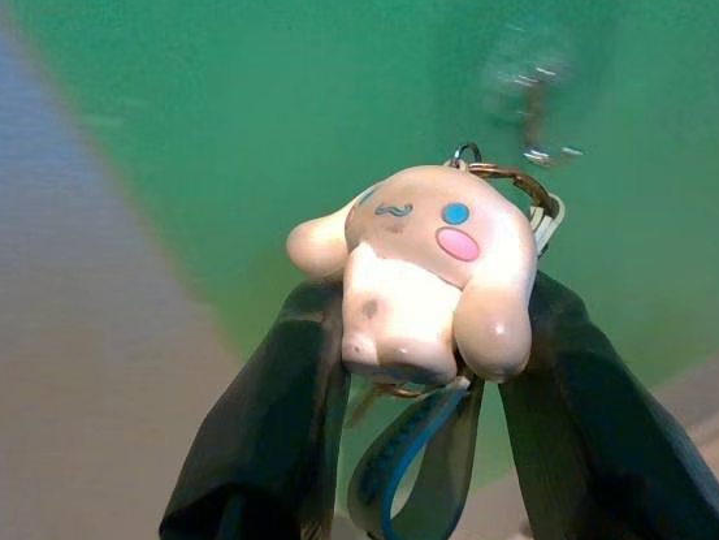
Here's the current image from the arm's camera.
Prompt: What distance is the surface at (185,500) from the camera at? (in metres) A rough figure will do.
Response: ~0.06 metres

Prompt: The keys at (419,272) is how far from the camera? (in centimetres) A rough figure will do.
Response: ~8 centimetres

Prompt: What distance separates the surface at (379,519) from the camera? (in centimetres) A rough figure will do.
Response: ~8 centimetres

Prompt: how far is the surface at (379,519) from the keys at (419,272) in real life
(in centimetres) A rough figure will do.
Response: ~4 centimetres

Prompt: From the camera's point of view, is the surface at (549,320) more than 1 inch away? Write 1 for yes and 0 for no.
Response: 1

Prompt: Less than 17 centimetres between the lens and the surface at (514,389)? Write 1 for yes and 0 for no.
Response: 1

